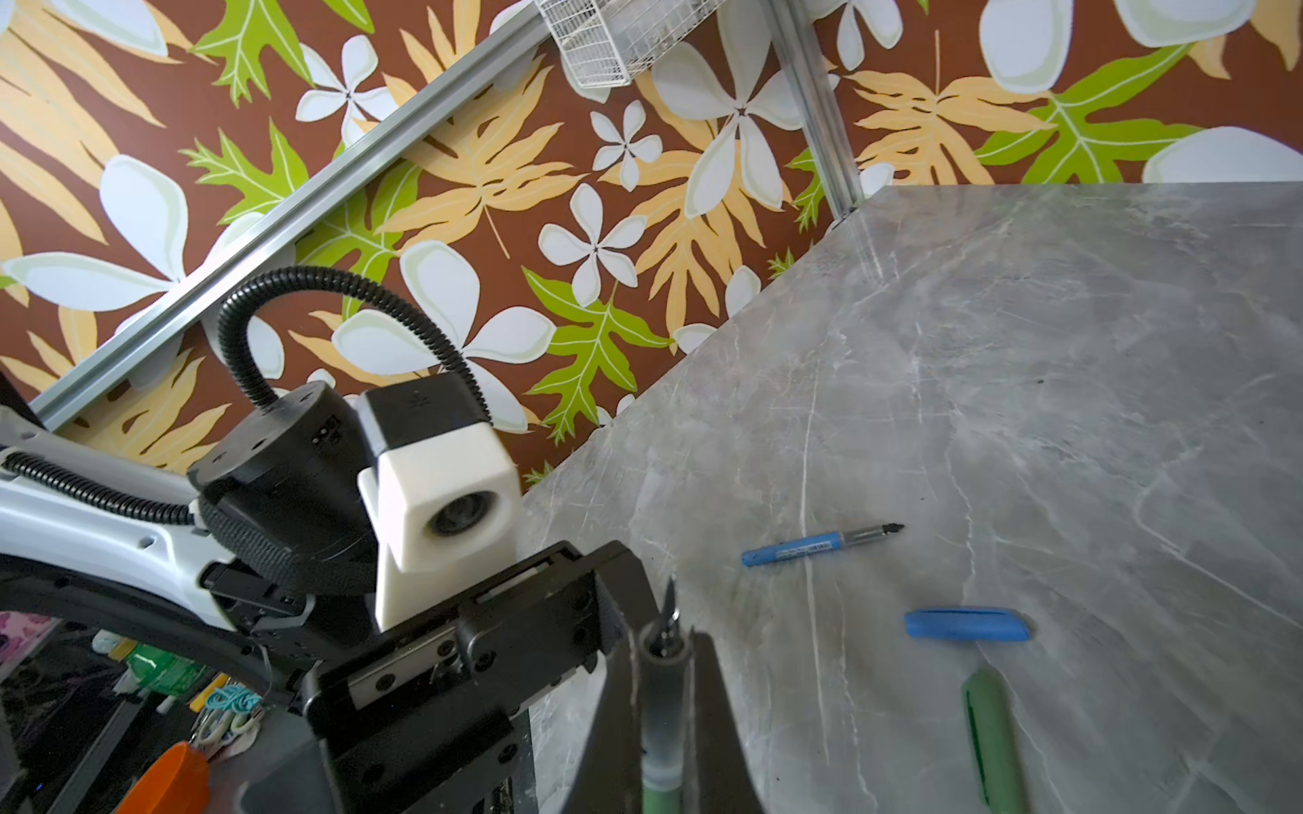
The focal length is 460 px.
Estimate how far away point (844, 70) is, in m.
0.60
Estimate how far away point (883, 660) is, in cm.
27.8
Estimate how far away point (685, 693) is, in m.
0.08
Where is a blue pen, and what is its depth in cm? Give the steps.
Position in the image: (818, 547)
Edges: (741, 561), (905, 525)
Apparent size = √((905 - 741)² + (561 - 525)²) = 168 px
True size ≈ 12.2 cm
Depth = focal length · true size / apparent size = 460 · 12.2 / 168 = 33.4 cm
